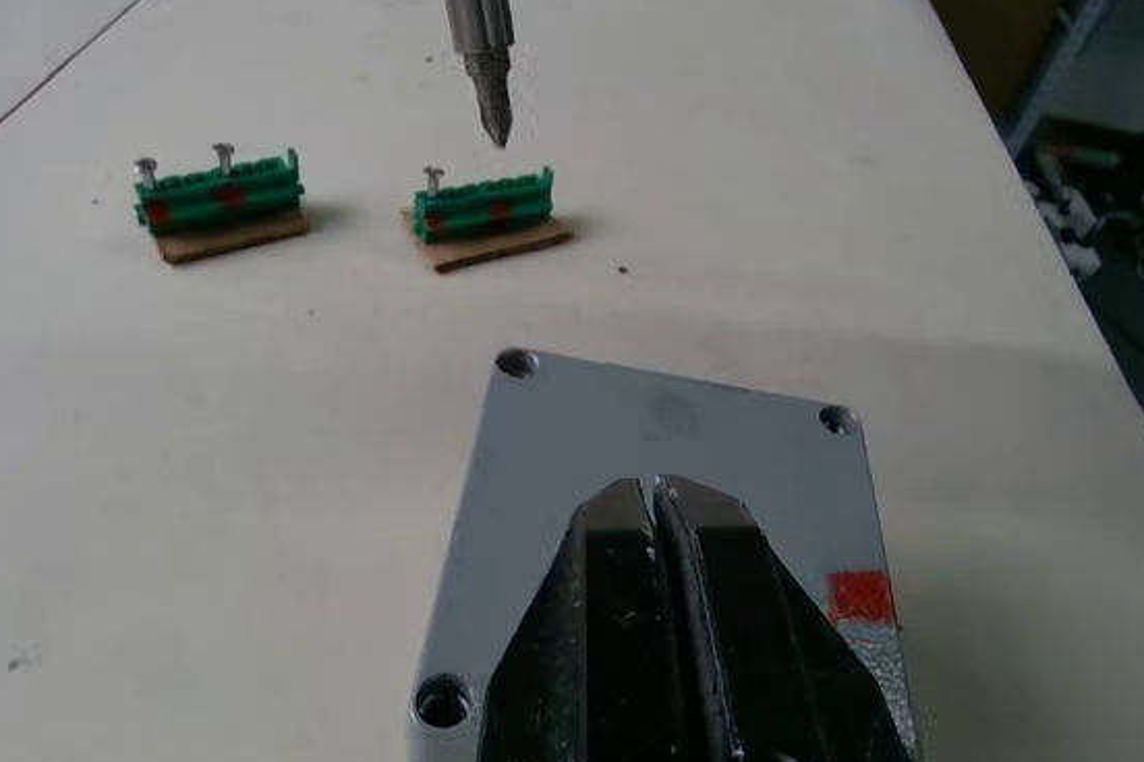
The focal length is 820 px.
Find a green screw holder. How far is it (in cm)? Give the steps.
Position in the image: (504, 203)
Opposite edges: (413, 220), (550, 195)
Span in pixels = sqrt((550 - 413)^2 + (220 - 195)^2) = 139 px
Physical span: about 4.6 cm
Distance from the camera = focal length * physical span / span in pixels = 820 * 4.6 / 139 = 27.1 cm
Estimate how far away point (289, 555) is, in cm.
18.2
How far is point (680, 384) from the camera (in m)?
0.157
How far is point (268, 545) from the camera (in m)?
0.182
